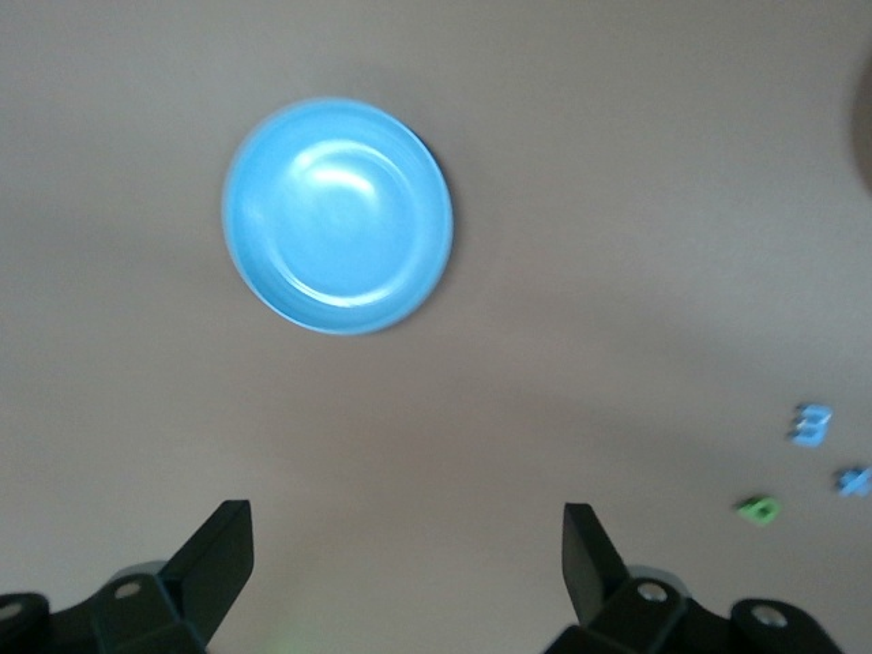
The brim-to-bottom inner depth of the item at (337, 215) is 0.023 m.
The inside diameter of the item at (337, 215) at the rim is 0.192 m.
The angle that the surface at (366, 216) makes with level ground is 0 degrees.
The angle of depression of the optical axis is 77 degrees.
